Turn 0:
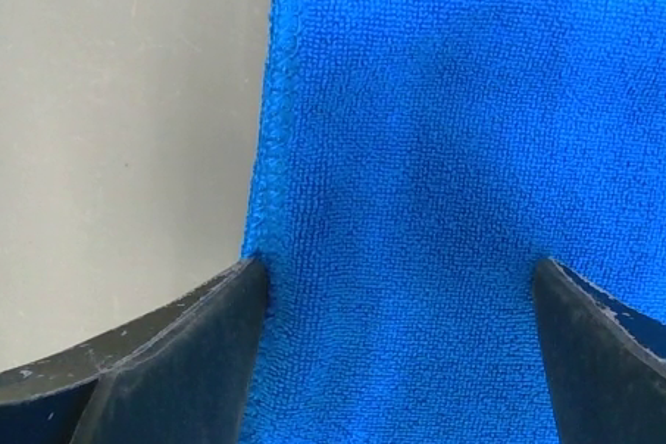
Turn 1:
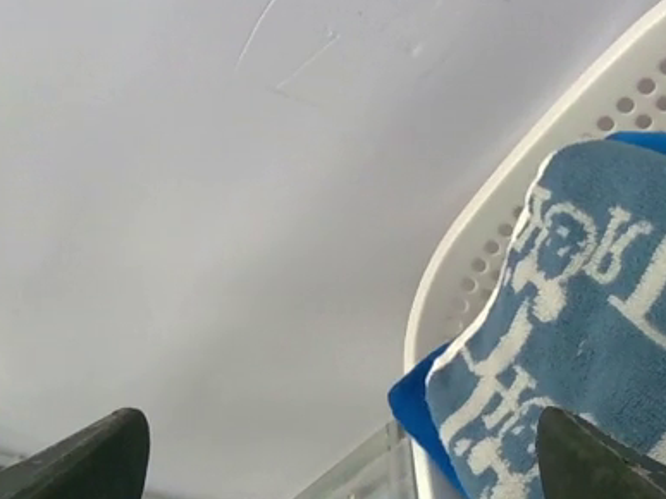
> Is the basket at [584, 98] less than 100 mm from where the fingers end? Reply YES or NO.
NO.
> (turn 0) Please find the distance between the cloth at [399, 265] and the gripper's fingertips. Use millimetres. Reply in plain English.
11 mm, roughly.
